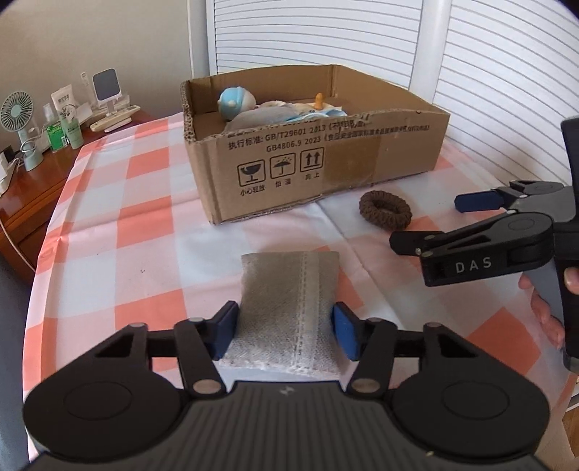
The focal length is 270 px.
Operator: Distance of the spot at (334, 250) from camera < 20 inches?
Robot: yes
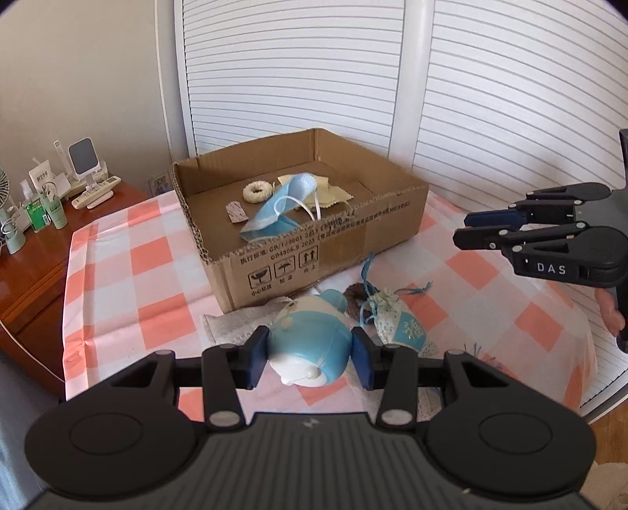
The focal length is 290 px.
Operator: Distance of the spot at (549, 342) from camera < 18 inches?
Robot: yes
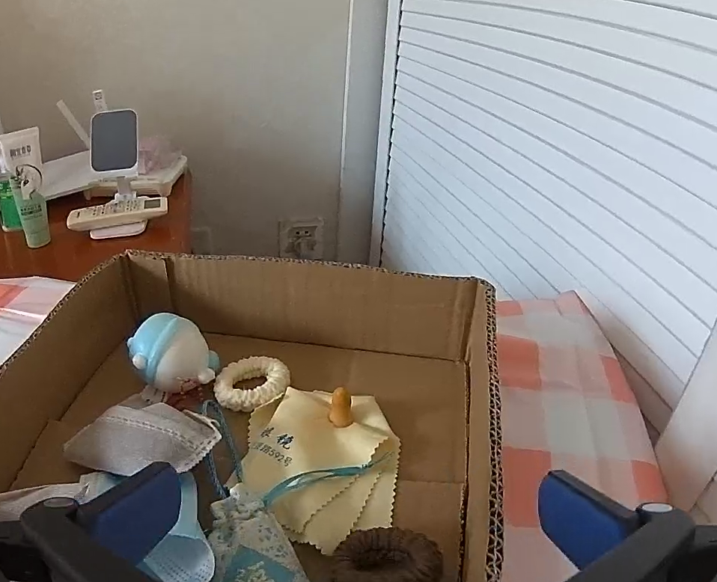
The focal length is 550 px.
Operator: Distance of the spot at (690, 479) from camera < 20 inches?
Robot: yes
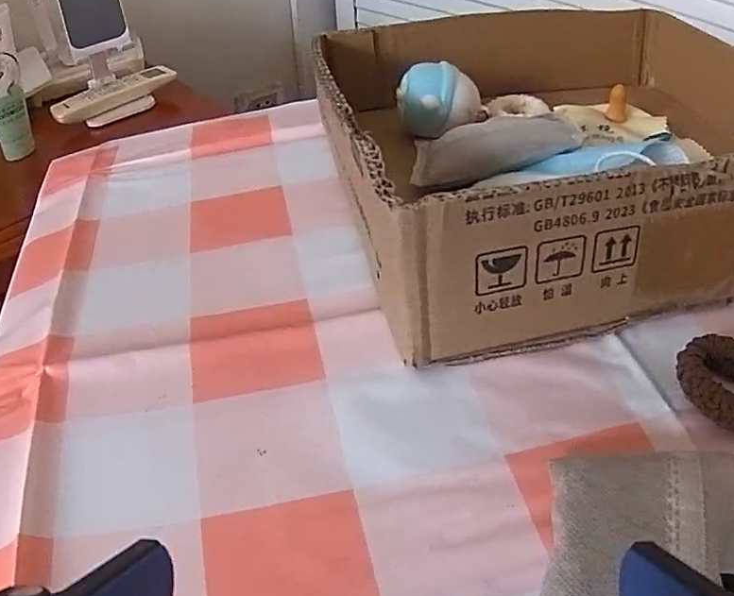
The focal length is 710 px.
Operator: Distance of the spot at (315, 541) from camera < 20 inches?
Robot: yes
